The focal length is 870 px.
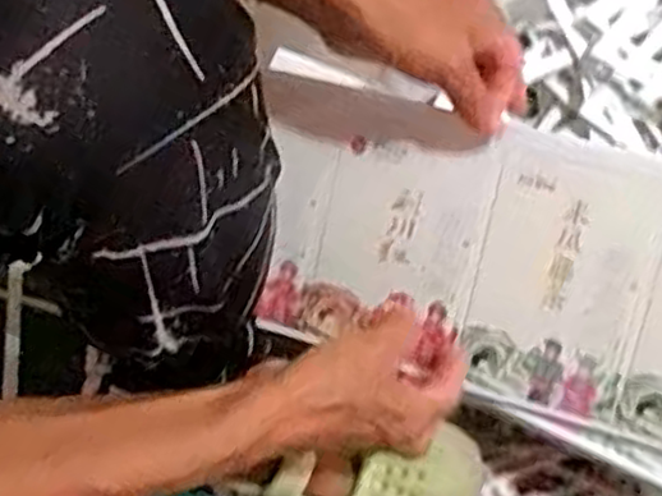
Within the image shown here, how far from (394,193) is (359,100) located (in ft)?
0.193

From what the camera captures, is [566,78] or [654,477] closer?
[654,477]

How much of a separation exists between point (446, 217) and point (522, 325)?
0.075 metres

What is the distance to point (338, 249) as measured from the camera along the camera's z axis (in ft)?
1.727

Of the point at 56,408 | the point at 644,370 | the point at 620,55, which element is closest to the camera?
the point at 56,408

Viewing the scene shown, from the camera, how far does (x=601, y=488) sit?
1.969 feet

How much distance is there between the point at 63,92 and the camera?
0.224 metres

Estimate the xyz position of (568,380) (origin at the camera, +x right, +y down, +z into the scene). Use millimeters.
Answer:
(136, 75, 507)

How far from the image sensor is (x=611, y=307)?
49.2 cm

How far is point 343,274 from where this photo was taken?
0.529 m

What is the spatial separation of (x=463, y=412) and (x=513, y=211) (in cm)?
17.7

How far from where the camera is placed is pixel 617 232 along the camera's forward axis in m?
0.479

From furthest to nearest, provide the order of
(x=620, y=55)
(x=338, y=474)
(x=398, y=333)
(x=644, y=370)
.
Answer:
1. (x=620, y=55)
2. (x=338, y=474)
3. (x=644, y=370)
4. (x=398, y=333)

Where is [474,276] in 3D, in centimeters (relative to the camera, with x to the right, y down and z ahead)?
(8.4, 1.6, 51.0)

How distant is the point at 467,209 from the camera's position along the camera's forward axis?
50.3cm

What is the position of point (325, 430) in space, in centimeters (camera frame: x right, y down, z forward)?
(-0.3, 8.3, 40.6)

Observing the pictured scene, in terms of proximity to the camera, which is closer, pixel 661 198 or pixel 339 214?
pixel 661 198

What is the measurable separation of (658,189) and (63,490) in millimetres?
331

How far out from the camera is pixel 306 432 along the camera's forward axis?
400 millimetres

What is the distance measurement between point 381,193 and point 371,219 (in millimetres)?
17

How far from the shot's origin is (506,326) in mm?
510

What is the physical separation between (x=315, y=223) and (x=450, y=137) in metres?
0.097

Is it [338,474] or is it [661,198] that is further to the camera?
[338,474]
